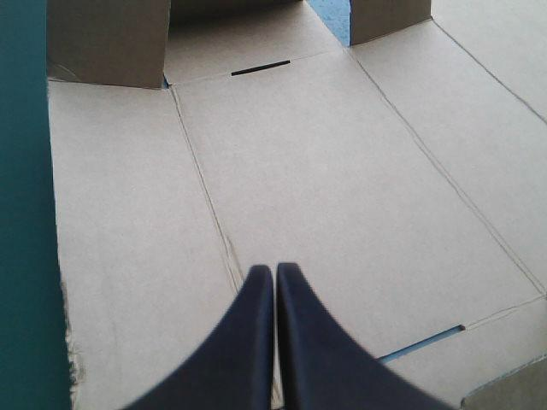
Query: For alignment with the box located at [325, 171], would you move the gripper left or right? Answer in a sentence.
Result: Aligning the TCP with the box located at [325, 171] requires a shift to the right.
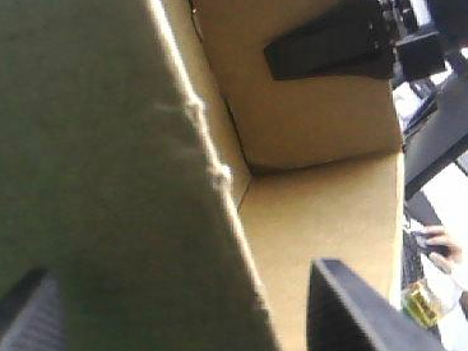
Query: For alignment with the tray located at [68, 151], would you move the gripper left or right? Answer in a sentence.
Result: Aligning the TCP with the tray located at [68, 151] requires a shift to the left.
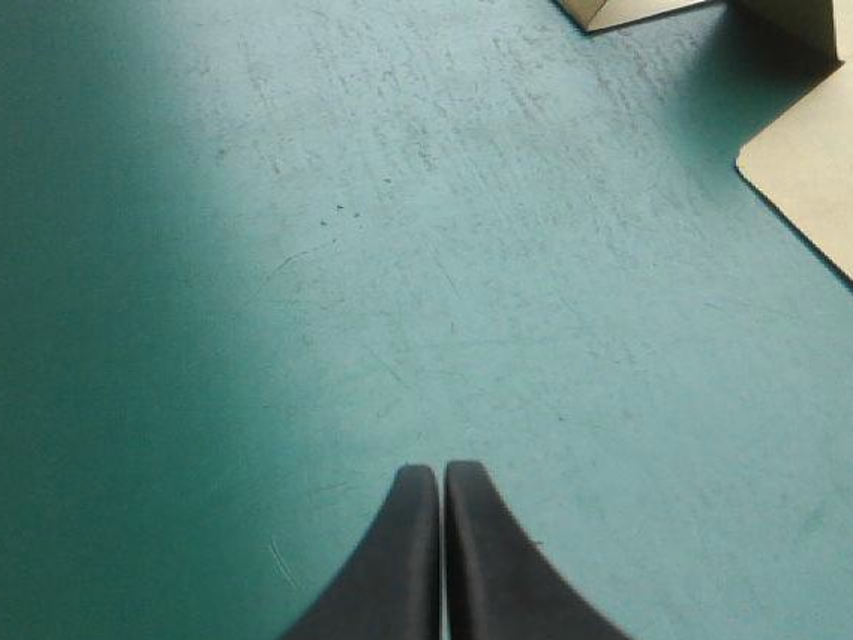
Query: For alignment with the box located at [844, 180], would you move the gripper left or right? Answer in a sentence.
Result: Aligning the TCP with the box located at [844, 180] requires a shift to the right.
